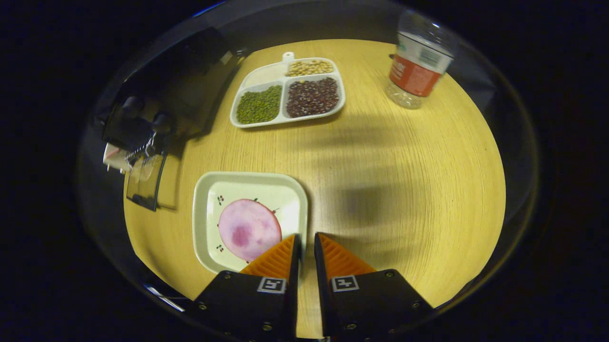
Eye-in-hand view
From the camera, how far is the pale square plate at pixel (252, 179), in cm? Roughly is fine. About 16cm.
Tell me how far into the scene the spot at (248, 174) sits, measured from the camera. Answer in cm. Roughly is fine. About 15cm.
Which has the lower depth value, the spot at (214, 257) or the spot at (175, 174)? The spot at (214, 257).
The spot at (332, 218) is how far from the camera, in cm? Roughly is fine. About 14cm.
From this vantage point, how far off is the spot at (294, 162), in cm? Roughly is fine. About 16cm.
So how far is the spot at (175, 174) from the spot at (248, 174), in cm? Roughly is fine. About 19cm.
Compute the depth of the spot at (394, 109) in camera coordinates. Answer in cm. Roughly is fine. About 16cm.
